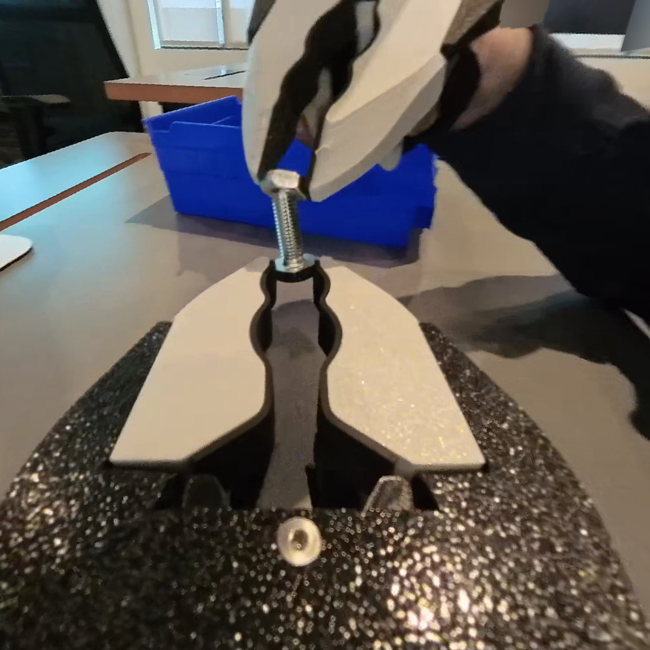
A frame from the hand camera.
How far away from the viewer does the silver hex nut located at 293,265 sit (inches)? No need to be exact. Digits only.

5

Give me the direct distance from the grey table located at 72,323 to the blue divided bin located at 217,181. Give it in inches. No need to be exact. Digits only.

8

Looking at this photo, what's the depth of the silver bolt located at 286,224 (inches)? No need to be exact. Digits only.

4

From the camera, how far is the blue divided bin located at 217,181 (inches)? No need to be exact. Digits only.

14

The silver hex nut located at 293,265 is how far from pixel 442,462 (inches)? No need to be exact. Digits only.

3

Could you estimate how far the grey table located at 72,323 is from the camera (inches)? No need to be exact. Digits only.

10

Quick one: depth of pixel 47,240 (inches)? No need to be exact. Digits only.

13

